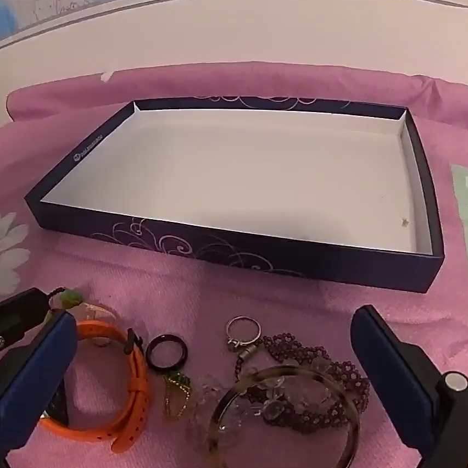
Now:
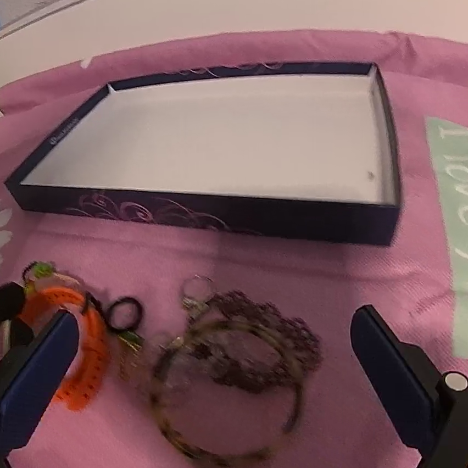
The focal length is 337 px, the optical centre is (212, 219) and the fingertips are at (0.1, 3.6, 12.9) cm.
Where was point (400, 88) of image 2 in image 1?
[426, 134]
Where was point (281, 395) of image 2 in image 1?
[334, 435]
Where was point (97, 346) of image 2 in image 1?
[143, 387]
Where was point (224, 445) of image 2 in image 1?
out of view
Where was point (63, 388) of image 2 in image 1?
[105, 428]
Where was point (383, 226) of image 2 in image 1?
[420, 275]
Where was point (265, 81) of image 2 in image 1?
[296, 116]
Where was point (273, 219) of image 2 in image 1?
[320, 263]
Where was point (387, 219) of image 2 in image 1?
[425, 269]
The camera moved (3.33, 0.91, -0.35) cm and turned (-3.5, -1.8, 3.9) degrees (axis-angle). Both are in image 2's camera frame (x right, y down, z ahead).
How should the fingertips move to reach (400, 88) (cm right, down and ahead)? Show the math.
In image 1: (426, 134)
Lens distortion: too large to triangulate
Depth: about 25.6 cm
Right of the camera: about 17.1 cm
Down from the camera: about -11.9 cm
From the fingertips = (right, down, depth) - fingertips = (17.1, -11.9, 25.6) - (0.1, 3.6, 12.9) = (17.0, -15.5, 12.7) cm
Between the fingers? no
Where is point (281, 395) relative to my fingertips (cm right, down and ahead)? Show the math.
In image 1: (334, 435)
Lens distortion: too large to triangulate
Depth: about 12.6 cm
Right of the camera: about 2.9 cm
Down from the camera: about 7.4 cm
From the fingertips = (right, down, depth) - fingertips = (2.9, 7.4, 12.6) - (0.1, 3.6, 12.9) = (2.8, 3.8, -0.3) cm
Between the fingers? no
